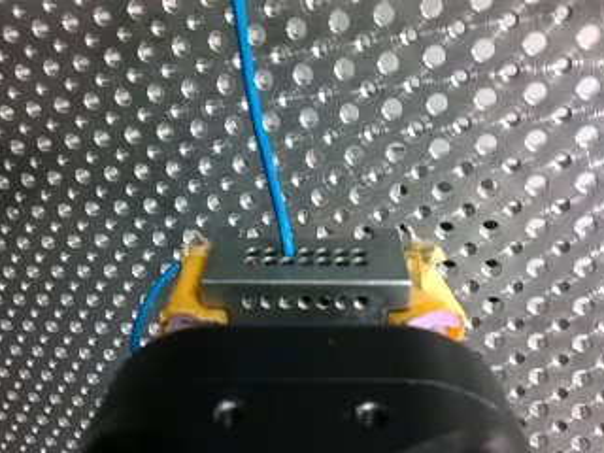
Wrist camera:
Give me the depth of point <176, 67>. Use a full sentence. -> Looking through the camera, point <176, 67> is about 0.315 m away.
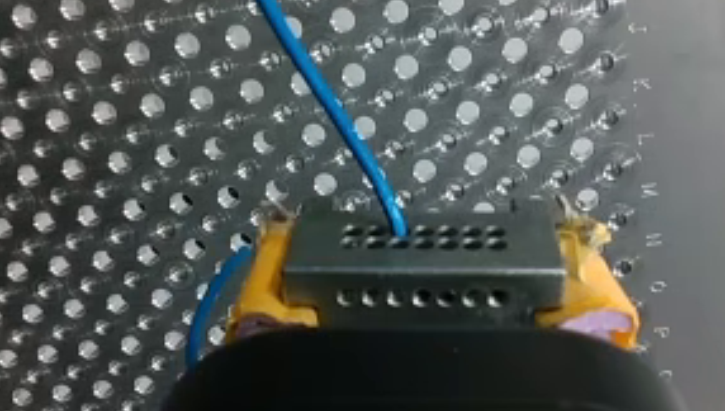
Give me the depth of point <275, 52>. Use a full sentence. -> Looking through the camera, point <275, 52> is about 0.318 m away.
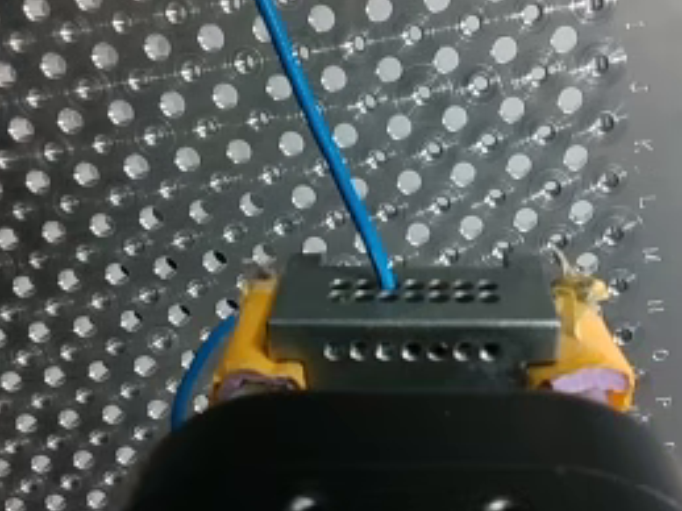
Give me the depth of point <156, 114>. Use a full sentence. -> Looking through the camera, point <156, 114> is about 0.328 m away.
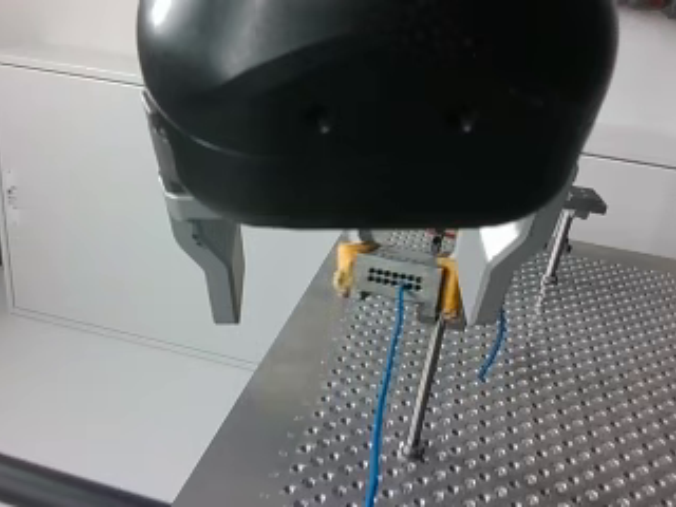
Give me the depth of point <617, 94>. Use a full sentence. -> Looking through the camera, point <617, 94> is about 1.471 m away.
